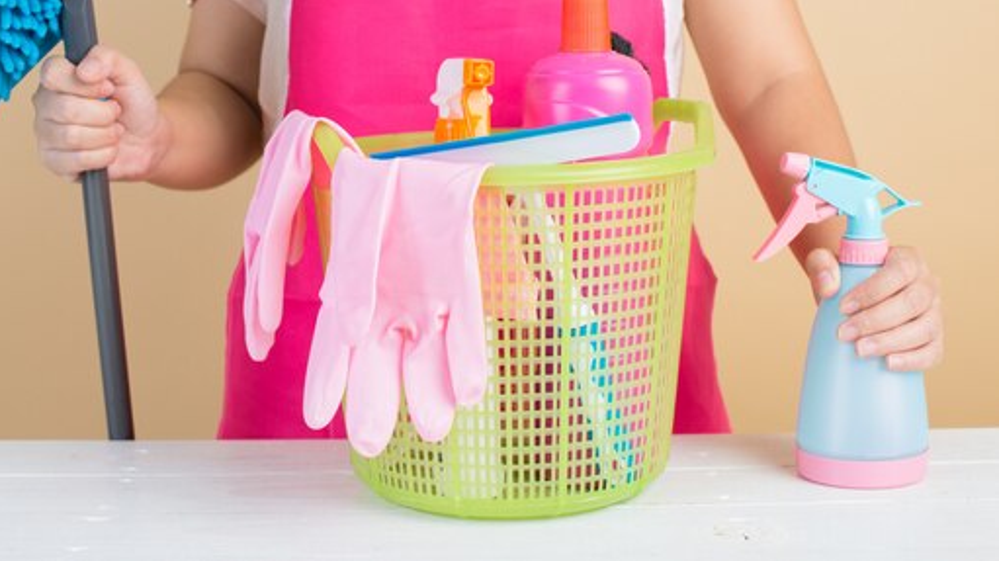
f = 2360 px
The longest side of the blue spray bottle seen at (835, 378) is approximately 0.23 m.
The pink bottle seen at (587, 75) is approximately 0.08 m in width.
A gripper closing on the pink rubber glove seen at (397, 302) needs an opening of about 0.11 m.
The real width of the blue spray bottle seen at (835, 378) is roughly 0.08 m.
